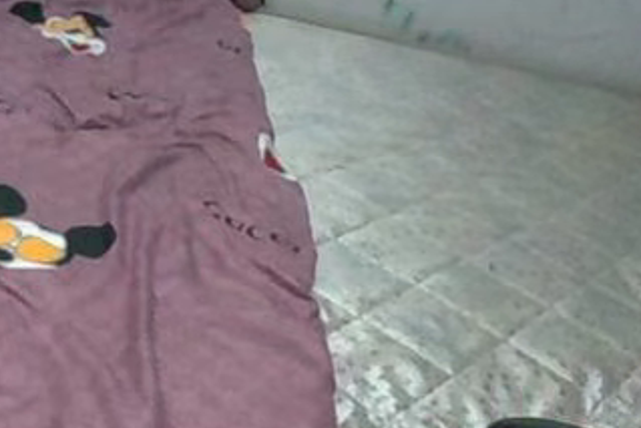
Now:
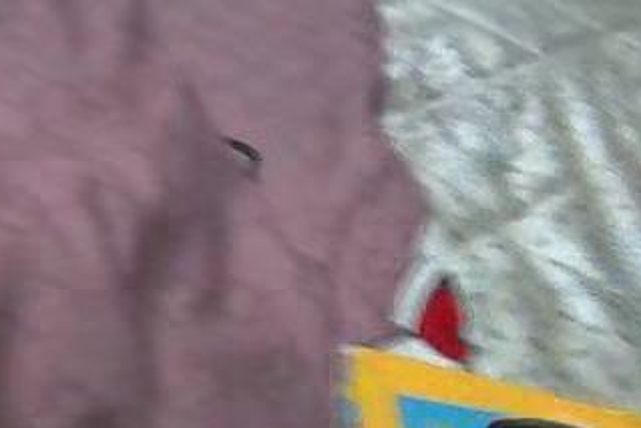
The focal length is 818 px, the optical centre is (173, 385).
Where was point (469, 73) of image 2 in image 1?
[398, 406]
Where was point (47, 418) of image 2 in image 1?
out of view
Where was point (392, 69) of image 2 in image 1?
[342, 410]
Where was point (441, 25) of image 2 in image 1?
[377, 354]
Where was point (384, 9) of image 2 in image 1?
[334, 340]
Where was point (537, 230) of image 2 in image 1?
out of view
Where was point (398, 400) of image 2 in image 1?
out of view
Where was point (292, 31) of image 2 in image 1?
[269, 413]
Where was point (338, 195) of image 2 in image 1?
out of view
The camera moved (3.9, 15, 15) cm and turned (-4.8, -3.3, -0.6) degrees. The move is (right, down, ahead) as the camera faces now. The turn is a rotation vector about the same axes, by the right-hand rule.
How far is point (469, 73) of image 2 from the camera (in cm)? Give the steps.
Same point in image 1: (398, 406)
Lens distortion: small
Without the rotation = (398, 406) rotated by (4.8, 3.3, 0.6) degrees = (450, 340)
Disparity in y = 340 - 73 = 267 px
Pixels from centre = 340 - 385 = -45 px
Depth = (focal length * move down - pixels from centre * move ahead) / disparity = (818 * 15 - (-45) * 15) / 267 = (12270 - (-675)) / 267 = 12945 / 267 = 48.5 cm
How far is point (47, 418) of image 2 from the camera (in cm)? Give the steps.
Same point in image 1: out of view, so can't triangulate
Depth ≈ 17.6 cm
